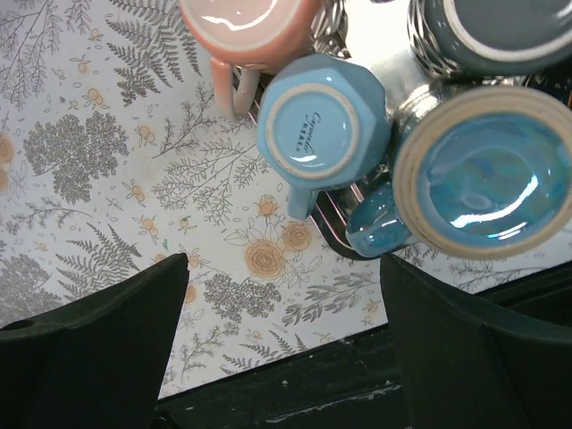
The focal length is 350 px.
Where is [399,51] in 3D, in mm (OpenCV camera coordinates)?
(81, -120, 251)

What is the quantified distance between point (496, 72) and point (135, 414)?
0.20 metres

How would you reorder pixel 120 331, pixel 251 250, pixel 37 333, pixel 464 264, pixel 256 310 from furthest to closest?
pixel 256 310 > pixel 251 250 > pixel 464 264 > pixel 120 331 > pixel 37 333

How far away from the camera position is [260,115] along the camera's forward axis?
0.18 meters

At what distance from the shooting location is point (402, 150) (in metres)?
0.17

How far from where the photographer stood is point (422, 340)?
10.3cm

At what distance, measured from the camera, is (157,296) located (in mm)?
117

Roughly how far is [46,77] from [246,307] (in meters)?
0.30

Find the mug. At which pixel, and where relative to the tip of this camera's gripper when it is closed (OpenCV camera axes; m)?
(322, 125), offset (0.019, -0.065, 0.024)

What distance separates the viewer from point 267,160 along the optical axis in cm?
18.8

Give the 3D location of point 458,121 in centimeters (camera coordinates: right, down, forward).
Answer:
(7.5, -4.2, 15.2)

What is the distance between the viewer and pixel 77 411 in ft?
0.24

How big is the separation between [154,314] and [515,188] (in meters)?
0.16

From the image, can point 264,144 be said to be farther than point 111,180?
No

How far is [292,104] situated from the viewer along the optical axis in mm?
173

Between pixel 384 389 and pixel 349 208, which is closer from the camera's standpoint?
pixel 349 208

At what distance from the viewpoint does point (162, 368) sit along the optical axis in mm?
119

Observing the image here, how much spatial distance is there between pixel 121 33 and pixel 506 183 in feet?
1.02
